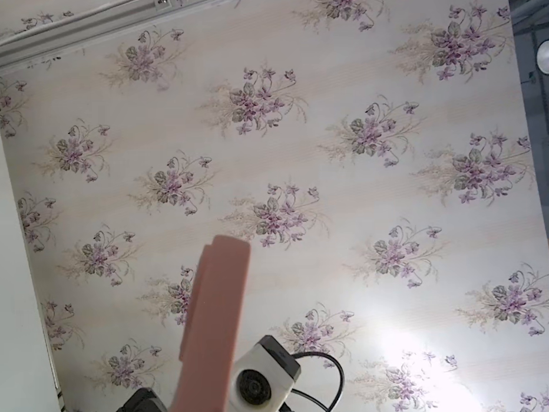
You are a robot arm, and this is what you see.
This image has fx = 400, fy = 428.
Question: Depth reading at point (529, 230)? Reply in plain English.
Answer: Maybe 84.9 centimeters.

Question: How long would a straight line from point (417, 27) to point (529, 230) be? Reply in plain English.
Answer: It's about 39.6 centimeters.

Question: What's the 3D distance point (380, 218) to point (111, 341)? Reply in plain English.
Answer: It's about 59.4 centimeters.

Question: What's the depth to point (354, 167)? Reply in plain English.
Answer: It's about 81.5 centimeters away.

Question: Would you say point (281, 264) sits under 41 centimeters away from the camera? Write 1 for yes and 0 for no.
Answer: 0

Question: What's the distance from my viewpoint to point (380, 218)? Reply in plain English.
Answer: 82.7 centimeters from the camera.

